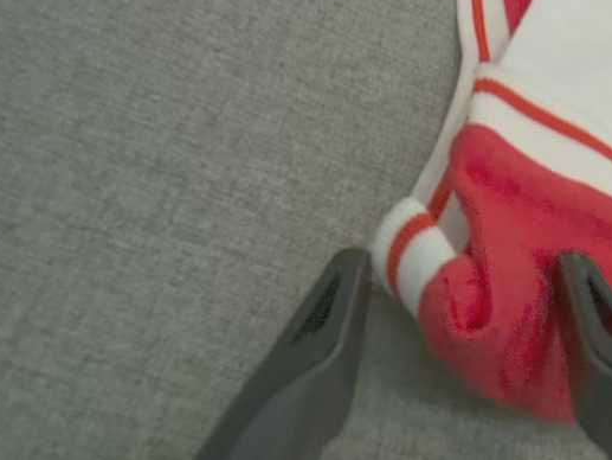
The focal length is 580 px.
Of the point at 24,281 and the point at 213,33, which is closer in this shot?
the point at 24,281

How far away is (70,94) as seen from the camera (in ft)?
0.398

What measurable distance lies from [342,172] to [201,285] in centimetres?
3.7

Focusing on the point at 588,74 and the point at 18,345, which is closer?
the point at 18,345

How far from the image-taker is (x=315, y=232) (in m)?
0.116

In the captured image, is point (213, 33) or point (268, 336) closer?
point (268, 336)

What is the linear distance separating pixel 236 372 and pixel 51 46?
74 millimetres

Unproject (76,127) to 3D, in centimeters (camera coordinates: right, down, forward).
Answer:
(-4.1, -1.9, 11.8)

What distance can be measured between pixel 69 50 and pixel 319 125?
50 mm

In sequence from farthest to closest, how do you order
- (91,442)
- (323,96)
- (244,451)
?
(323,96)
(91,442)
(244,451)

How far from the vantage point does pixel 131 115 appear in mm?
121

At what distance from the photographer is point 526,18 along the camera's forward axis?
139 mm

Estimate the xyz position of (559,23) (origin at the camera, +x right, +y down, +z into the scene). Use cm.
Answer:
(6.6, -5.5, 14.2)

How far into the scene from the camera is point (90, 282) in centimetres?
10.5

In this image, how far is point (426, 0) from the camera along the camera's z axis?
15.5cm

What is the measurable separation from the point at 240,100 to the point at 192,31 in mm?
20

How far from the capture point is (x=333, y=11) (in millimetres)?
145

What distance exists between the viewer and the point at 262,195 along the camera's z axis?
0.387ft

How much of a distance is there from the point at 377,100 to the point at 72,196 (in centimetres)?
6.6

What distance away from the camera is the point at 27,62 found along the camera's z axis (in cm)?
12.3

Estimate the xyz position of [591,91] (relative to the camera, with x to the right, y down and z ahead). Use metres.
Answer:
(0.069, -0.034, 0.131)

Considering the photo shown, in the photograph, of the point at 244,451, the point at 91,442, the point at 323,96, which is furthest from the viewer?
the point at 323,96

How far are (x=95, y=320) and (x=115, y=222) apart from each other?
0.71 inches
